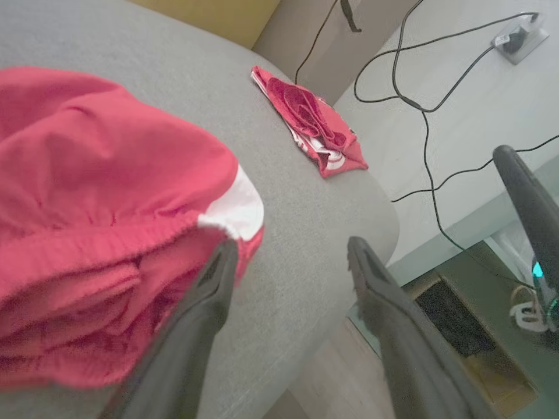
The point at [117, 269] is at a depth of 0.11 metres.
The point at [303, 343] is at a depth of 0.25 metres.
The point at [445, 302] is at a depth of 0.70 metres.
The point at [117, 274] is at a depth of 0.11 metres.
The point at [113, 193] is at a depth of 0.12 metres.
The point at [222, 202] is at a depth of 0.16 metres.
